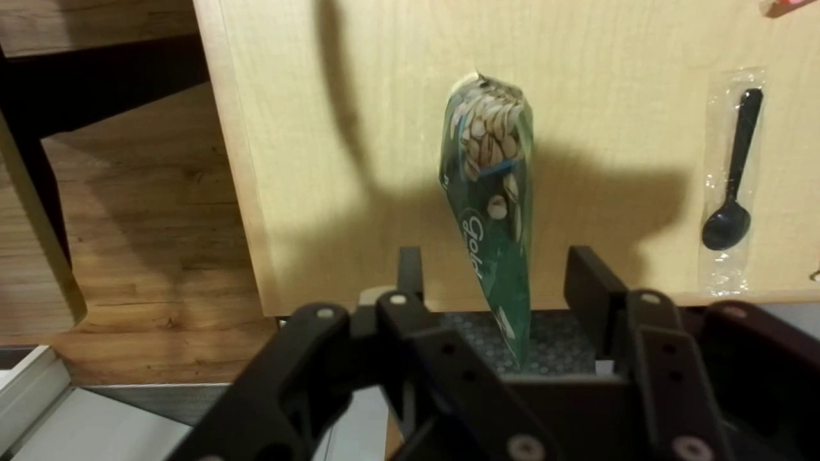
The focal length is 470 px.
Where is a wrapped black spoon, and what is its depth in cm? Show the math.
Position in the image: (733, 199)
Edges: (705, 179), (756, 182)
Size in pixels = sqrt((756 - 705)**2 + (182 - 179)**2) = 51 px
Physical size ~ 4.2 cm
Distance from the camera = focal length * physical size / size in pixels = 470 * 4.2 / 51 = 38.7 cm
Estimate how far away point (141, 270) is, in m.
1.36
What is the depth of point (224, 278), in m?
1.37
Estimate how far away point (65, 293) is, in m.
0.43
